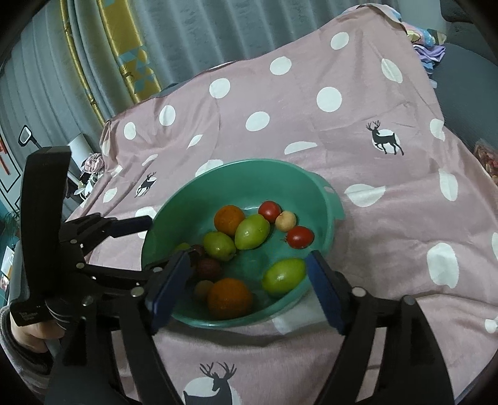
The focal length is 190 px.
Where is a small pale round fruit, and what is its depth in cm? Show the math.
Location: (286, 221)
Edge pixels: (278, 229), (294, 213)
Size in pixels = √((294 − 278)² + (229 − 213)²) = 23 px
True size ≈ 2.8 cm
Distance = focal length × true size / size in pixels = 190 × 2.8 / 23 = 23.1 cm
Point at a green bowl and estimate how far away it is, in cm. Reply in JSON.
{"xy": [246, 183], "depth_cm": 26.7}
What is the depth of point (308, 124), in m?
0.424
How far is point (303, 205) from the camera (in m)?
0.225
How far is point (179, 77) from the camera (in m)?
0.811
